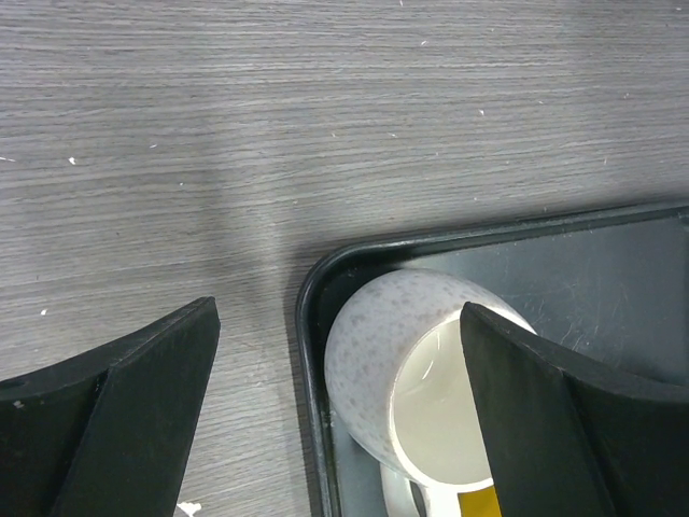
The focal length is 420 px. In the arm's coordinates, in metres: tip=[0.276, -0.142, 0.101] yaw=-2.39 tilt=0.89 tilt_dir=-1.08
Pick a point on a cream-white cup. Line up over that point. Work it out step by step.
Cream-white cup: at (401, 317)
Spot straight below the gripper: (301, 289)
Offset right in the picture: about 0.031 m
Offset up in the picture: about -0.007 m
Picture right, in the arm's axes = (cos(yaw), sin(yaw)) = (cos(-2.39), sin(-2.39)) = (-0.731, -0.683)
Picture up, in the arm's axes = (-sin(yaw), cos(yaw)) = (0.683, -0.731)
Move = offset right * picture right + offset up * picture up = 0.031 * (-0.731, -0.683) + (-0.007) * (0.683, -0.731) = (-0.027, -0.016) m
Goal = tip + move = (0.276, -0.142) + (-0.027, -0.016) = (0.249, -0.158) m
Length of the move = sqrt((-0.027)^2 + (-0.016)^2) = 0.031 m
Already lined up (within 0.02 m)? 0.031 >= 0.02, so no
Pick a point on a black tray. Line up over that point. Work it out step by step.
Black tray: at (596, 280)
Spot straight below the gripper: (301, 289)
Offset right in the picture: about 0.214 m
Offset up in the picture: about -0.001 m
Picture right, in the arm's axes = (cos(yaw), sin(yaw)) = (cos(-2.39), sin(-2.39)) = (-0.731, -0.683)
Picture up, in the arm's axes = (-sin(yaw), cos(yaw)) = (0.683, -0.731)
Move = offset right * picture right + offset up * picture up = 0.214 * (-0.731, -0.683) + (-0.001) * (0.683, -0.731) = (-0.157, -0.145) m
Goal = tip + move = (0.276, -0.142) + (-0.157, -0.145) = (0.119, -0.287) m
Length of the move = sqrt((-0.157)^2 + (-0.145)^2) = 0.214 m
Already lined up (within 0.02 m)? 0.214 >= 0.02, so no
